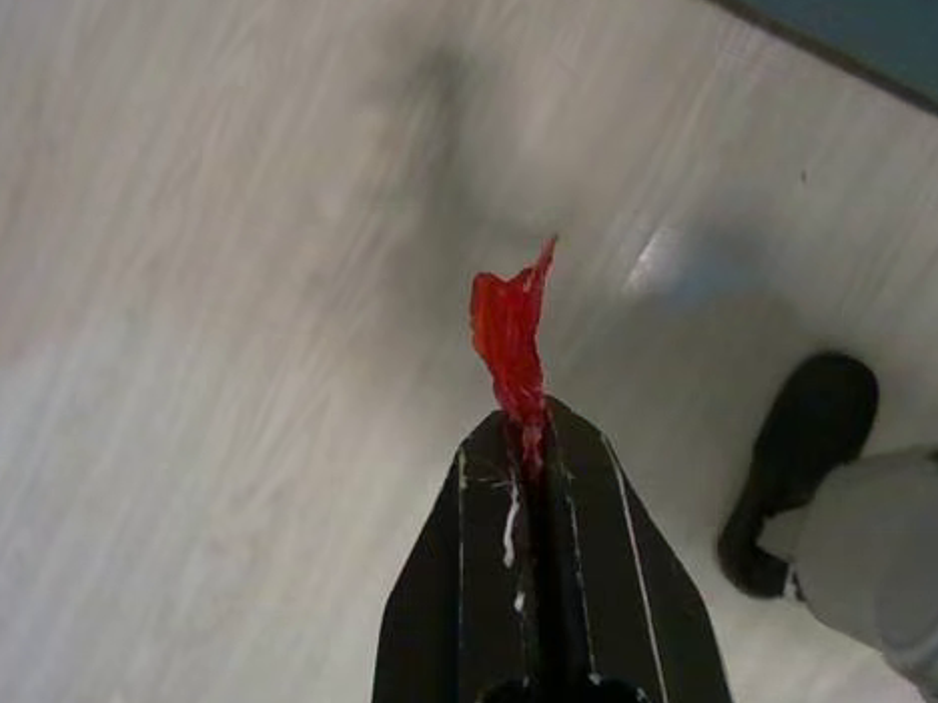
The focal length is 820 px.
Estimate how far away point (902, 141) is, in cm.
57.3
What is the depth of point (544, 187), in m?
0.63
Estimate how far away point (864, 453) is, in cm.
59.1
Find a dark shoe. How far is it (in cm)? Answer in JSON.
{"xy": [798, 453], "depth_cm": 58.4}
